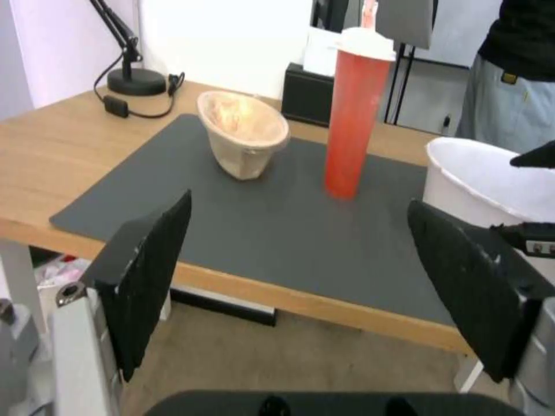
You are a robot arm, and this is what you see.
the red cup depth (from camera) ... 38.3 centimetres
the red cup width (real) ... 6.2 centimetres
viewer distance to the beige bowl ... 54.7 centimetres
